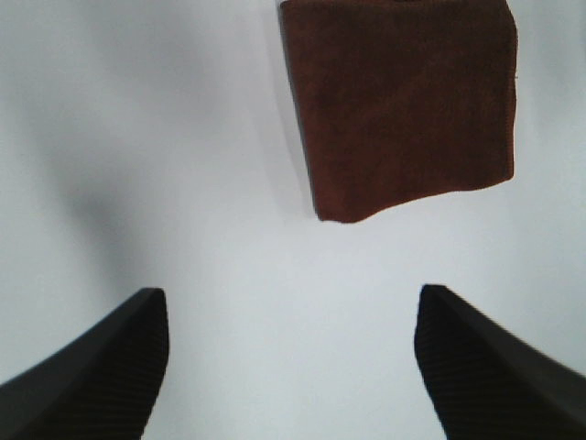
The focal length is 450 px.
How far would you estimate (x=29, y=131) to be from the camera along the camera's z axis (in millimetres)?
256

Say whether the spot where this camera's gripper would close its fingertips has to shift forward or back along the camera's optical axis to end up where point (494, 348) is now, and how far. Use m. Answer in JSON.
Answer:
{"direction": "back", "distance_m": 0.035}

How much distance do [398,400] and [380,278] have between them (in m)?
0.104

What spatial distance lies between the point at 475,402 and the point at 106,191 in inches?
9.43

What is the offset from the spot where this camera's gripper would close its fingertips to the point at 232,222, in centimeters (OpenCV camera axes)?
(-3.9, -1.7, 18.0)

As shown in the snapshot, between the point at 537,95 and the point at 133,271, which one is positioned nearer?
the point at 133,271

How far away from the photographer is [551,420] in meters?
0.064

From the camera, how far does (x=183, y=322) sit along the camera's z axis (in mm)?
299

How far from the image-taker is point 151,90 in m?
0.273

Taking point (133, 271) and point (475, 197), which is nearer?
point (133, 271)

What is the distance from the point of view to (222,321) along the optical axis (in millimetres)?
308

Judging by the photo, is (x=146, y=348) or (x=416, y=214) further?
(x=416, y=214)

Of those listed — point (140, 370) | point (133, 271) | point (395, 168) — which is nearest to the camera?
point (140, 370)

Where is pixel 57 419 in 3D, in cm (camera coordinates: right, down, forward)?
(-3.3, 3.1, 6.5)

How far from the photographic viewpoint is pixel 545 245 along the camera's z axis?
1.296 feet

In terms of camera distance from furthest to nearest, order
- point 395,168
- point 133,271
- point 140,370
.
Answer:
point 395,168, point 133,271, point 140,370

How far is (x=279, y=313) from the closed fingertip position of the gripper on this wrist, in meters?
0.206

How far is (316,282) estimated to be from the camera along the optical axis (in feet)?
1.073

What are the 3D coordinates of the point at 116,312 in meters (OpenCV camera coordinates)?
(-0.039, 0.025, 0.101)

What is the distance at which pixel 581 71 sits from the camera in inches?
15.15

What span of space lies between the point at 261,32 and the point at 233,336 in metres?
0.203

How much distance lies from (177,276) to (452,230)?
0.704ft

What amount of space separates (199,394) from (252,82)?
212mm

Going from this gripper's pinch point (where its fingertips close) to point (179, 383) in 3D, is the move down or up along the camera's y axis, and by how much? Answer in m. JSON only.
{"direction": "down", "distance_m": 0.091}

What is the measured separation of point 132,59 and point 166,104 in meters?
0.031

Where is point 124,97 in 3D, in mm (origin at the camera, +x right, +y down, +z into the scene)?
(-98, -61, 269)

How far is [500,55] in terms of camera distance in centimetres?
34.2
